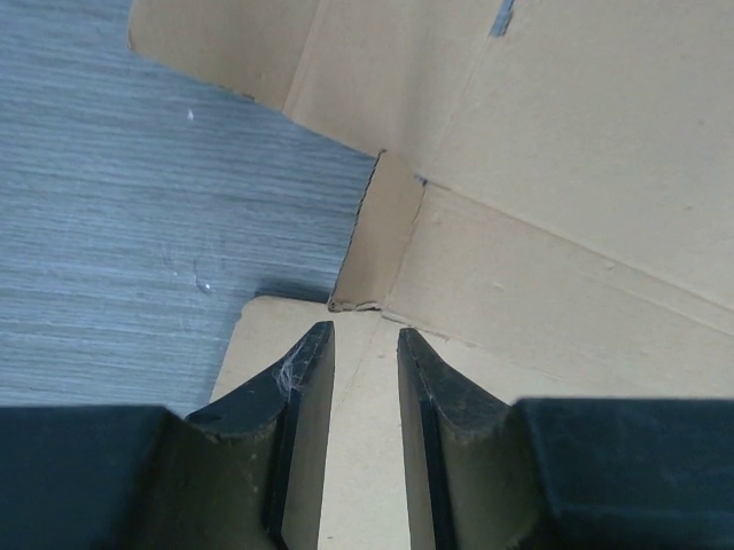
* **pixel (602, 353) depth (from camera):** 218 mm
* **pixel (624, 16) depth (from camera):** 173 mm
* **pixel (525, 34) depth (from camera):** 173 mm
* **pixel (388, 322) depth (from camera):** 209 mm
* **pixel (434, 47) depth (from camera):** 173 mm
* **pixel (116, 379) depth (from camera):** 213 mm
